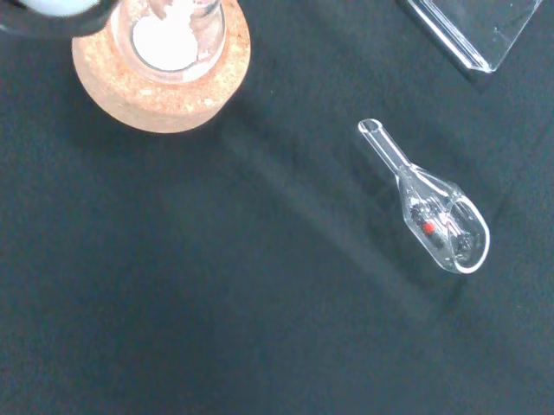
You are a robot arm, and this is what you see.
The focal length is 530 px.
- scoop visible: yes
- camera depth of the surface at <82, 119> (inches): 9.7
- distance from camera to the surface at <209, 347> (inches): 9.9
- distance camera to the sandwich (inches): not in the image
